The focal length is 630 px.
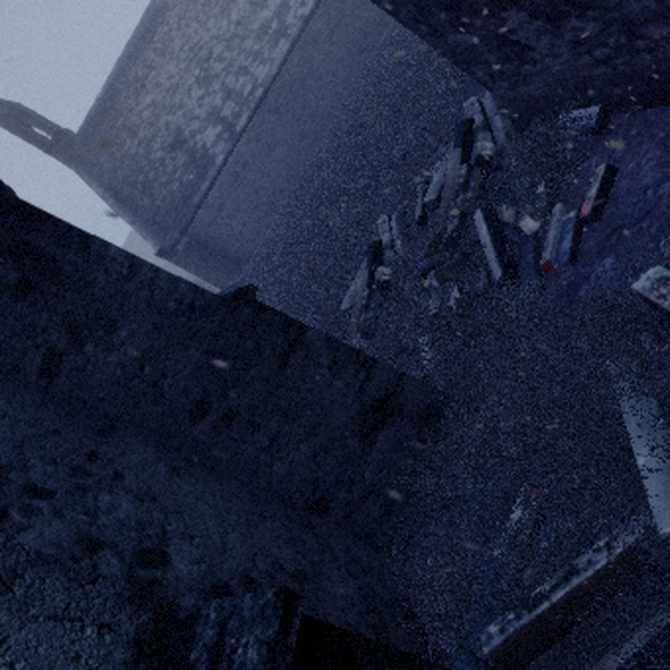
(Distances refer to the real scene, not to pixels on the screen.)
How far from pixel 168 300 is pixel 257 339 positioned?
0.67m

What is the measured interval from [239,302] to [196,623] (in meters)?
3.14

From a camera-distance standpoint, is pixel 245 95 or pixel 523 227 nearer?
pixel 523 227

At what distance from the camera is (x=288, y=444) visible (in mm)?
4640

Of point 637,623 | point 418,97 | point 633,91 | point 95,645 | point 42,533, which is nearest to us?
point 95,645

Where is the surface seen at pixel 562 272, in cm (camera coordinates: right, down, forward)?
(192, -53, 518)

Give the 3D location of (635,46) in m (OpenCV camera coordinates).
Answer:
(2.20, -2.12, 4.41)

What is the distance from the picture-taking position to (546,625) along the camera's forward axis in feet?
9.76

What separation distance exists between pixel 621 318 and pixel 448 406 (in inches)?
62.1

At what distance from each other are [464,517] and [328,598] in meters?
1.18

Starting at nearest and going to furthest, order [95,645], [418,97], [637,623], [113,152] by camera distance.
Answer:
[95,645] < [637,623] < [418,97] < [113,152]

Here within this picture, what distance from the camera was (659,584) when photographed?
2.78 meters

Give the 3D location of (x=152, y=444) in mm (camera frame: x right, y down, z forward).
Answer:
(-1204, 717, 4307)

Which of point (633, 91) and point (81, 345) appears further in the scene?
point (633, 91)

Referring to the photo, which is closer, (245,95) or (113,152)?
(245,95)

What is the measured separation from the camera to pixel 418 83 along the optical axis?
12.3 meters

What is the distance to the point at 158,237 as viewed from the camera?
25.8 meters

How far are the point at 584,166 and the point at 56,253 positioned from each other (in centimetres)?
453

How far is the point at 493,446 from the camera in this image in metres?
4.30

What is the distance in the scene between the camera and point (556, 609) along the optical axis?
9.70 ft

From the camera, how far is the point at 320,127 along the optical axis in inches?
990

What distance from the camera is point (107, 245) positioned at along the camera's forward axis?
13.8ft

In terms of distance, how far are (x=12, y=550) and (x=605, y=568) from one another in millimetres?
2513
